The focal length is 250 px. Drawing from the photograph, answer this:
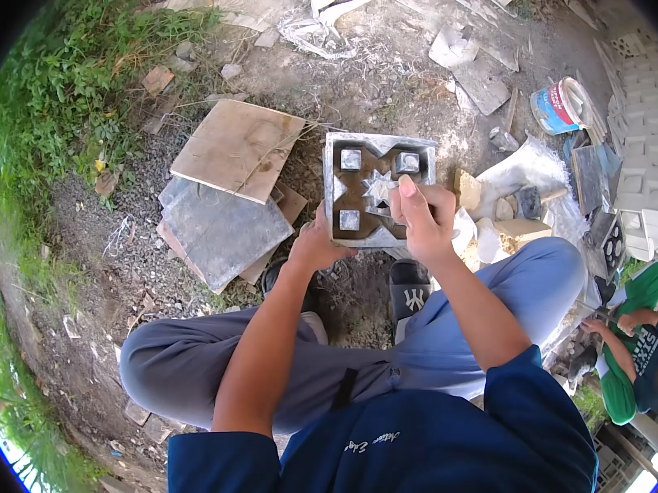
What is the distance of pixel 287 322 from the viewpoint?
1.089ft

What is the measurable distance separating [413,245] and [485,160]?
56.4 cm

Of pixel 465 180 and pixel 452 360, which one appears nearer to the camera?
pixel 452 360

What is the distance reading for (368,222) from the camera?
549 millimetres

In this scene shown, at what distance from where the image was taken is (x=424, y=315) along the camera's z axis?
53.4cm

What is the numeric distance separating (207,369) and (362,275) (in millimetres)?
461

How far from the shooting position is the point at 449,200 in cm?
24.2

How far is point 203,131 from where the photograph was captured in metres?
0.501

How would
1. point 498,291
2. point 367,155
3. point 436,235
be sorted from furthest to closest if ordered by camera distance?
1. point 367,155
2. point 498,291
3. point 436,235

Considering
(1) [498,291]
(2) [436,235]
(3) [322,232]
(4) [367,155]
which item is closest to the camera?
(2) [436,235]

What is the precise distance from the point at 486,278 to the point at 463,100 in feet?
1.755

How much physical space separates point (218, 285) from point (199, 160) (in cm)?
28.9

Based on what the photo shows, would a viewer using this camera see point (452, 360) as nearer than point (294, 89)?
Yes

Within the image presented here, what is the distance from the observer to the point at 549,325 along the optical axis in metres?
0.281

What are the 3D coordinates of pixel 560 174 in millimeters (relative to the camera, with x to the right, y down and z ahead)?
(818, -269, 587)

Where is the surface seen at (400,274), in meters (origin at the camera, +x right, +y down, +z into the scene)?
(0.179, 0.071, 0.617)

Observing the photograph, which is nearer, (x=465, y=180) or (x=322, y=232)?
(x=322, y=232)

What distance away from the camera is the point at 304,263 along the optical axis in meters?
0.403

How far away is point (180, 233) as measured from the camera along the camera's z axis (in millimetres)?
536

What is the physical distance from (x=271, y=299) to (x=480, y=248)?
0.551 metres

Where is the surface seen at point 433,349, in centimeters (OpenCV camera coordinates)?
(19.2, 18.9, 41.2)

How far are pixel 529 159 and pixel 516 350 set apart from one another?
655 millimetres

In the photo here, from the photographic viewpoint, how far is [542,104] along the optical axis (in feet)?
1.658
